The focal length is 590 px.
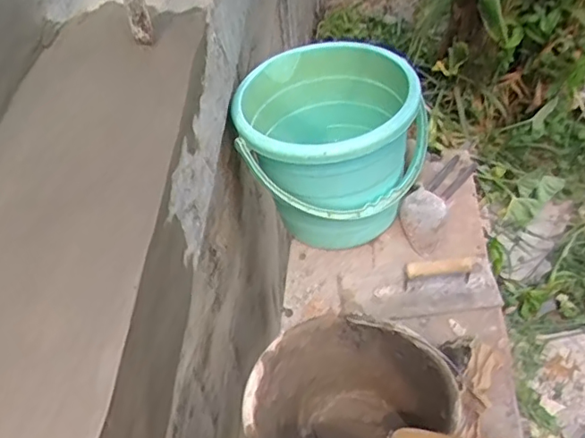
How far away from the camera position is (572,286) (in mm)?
2480

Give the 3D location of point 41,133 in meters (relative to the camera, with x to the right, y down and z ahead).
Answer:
(-0.253, -0.086, 0.596)

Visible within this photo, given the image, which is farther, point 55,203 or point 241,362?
point 241,362

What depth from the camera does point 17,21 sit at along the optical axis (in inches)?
25.36

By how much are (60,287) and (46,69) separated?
0.300 m

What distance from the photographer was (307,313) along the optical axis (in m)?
0.989

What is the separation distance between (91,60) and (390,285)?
0.598 meters

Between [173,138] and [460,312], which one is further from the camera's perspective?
[460,312]

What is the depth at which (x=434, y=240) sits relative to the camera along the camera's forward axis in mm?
1087

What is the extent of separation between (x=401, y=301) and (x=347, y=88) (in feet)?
1.321

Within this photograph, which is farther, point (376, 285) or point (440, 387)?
point (376, 285)

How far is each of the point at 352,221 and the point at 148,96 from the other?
0.426 metres

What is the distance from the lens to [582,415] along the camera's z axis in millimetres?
2200

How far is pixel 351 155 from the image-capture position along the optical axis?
89.6 centimetres

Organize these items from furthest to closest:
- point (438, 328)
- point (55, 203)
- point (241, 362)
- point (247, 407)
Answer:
point (241, 362), point (438, 328), point (247, 407), point (55, 203)

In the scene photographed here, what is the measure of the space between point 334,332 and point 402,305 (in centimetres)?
23.2

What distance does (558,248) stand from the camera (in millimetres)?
2646

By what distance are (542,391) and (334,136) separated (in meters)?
1.570

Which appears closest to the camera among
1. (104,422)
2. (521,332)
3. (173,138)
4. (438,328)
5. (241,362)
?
(104,422)

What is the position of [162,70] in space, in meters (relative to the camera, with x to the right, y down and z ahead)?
(-0.150, -0.171, 0.679)

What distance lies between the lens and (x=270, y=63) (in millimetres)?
1051

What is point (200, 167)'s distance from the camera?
0.729 metres

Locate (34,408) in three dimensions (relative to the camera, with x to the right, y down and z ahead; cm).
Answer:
(-18.4, 13.5, 42.1)
